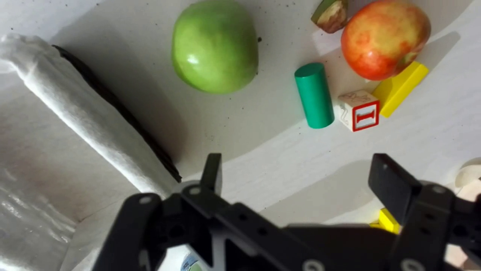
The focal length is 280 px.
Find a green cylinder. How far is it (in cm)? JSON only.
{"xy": [315, 95], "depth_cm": 26.5}
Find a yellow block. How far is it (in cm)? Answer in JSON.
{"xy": [400, 90], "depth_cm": 27.9}
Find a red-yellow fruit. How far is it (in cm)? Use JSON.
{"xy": [383, 37], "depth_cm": 21.4}
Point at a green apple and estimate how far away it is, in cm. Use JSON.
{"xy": [215, 46], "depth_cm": 19.3}
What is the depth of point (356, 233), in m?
0.093
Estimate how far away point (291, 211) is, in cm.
36.9
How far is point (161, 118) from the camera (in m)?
0.275
